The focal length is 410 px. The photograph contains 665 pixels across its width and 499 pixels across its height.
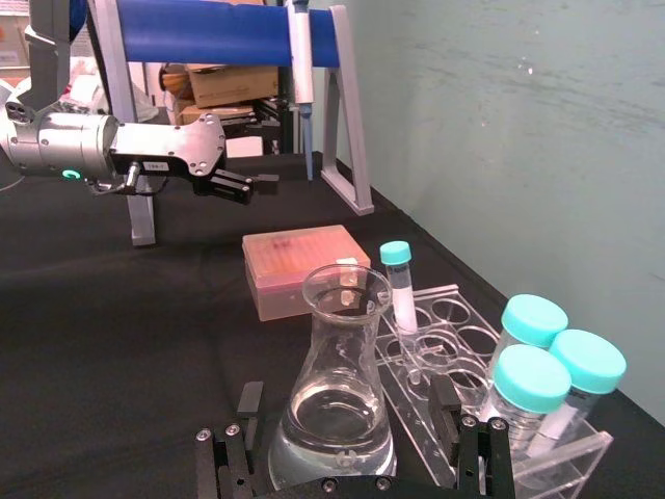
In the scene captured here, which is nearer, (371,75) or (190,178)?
(190,178)

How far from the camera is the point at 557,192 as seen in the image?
69.1 centimetres

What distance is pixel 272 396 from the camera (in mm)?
328

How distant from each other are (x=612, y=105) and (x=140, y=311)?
0.676 meters

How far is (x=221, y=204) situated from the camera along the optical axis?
2.044 feet

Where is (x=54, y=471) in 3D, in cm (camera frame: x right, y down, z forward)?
(-18.2, 14.5, 26.7)

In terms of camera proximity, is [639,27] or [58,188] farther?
[58,188]

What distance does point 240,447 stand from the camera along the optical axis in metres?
0.127

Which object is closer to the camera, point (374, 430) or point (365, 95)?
point (374, 430)

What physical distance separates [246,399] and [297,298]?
26.0 cm

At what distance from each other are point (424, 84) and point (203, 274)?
760 mm

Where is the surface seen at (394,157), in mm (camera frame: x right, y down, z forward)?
(180, -263, 1158)

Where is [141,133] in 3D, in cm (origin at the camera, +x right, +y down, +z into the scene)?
(-17.0, -10.6, 36.7)

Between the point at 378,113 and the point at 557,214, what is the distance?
0.646 m

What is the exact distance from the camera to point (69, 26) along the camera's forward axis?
27.1 centimetres

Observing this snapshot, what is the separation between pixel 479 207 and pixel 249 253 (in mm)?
619

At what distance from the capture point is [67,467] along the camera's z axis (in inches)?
10.63

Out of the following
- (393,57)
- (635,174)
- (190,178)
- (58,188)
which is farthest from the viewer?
(393,57)

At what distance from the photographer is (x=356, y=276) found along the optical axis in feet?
0.714

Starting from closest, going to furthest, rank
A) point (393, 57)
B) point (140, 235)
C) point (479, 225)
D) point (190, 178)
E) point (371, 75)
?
point (190, 178)
point (140, 235)
point (479, 225)
point (393, 57)
point (371, 75)

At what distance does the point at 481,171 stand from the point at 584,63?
27.4 centimetres

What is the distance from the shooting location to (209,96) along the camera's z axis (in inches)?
70.32

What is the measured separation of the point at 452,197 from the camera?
3.122 ft
